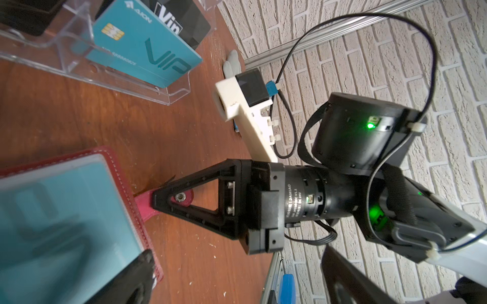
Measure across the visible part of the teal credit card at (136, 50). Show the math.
Physical size ≈ 8.2 cm
Opposite edges: (99, 16), (172, 83)
Size in pixels = √((172 - 99)² + (83 - 16)²) = 99 px
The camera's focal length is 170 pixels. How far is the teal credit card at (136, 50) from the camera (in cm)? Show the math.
Distance from the camera = focal length · physical size / size in pixels = 170 · 8.2 / 99 = 14.1 cm
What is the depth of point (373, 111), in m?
0.132
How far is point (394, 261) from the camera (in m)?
0.557
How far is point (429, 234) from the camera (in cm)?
14.5
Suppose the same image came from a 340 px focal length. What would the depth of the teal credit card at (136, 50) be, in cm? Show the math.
Distance from the camera = focal length · physical size / size in pixels = 340 · 8.2 / 99 = 28.2 cm
